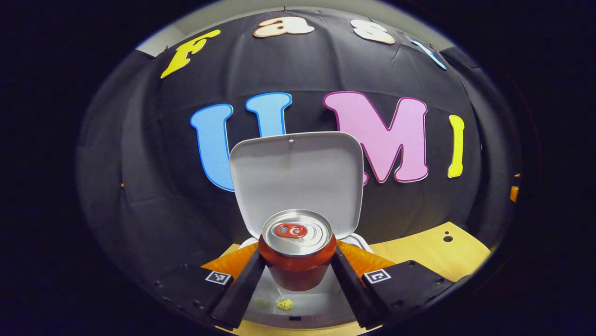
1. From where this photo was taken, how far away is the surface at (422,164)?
370 mm
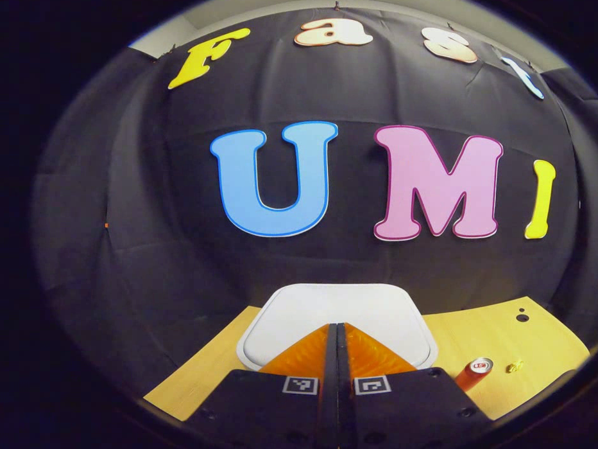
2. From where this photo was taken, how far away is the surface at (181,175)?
549 mm
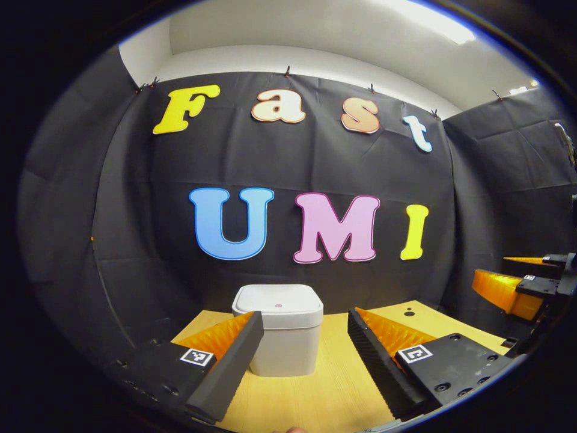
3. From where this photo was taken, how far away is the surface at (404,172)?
768 mm
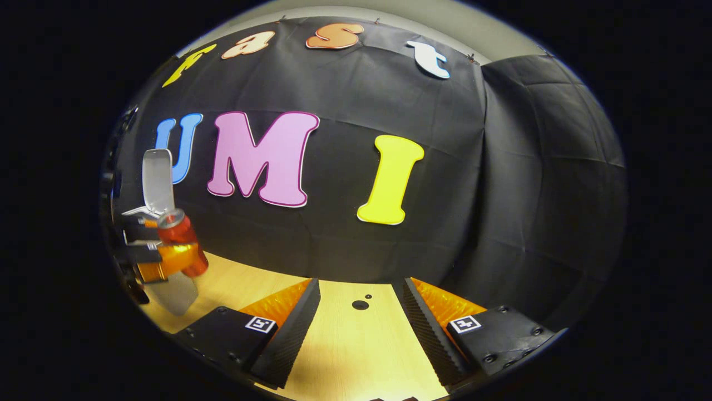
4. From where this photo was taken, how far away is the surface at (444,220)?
595 mm
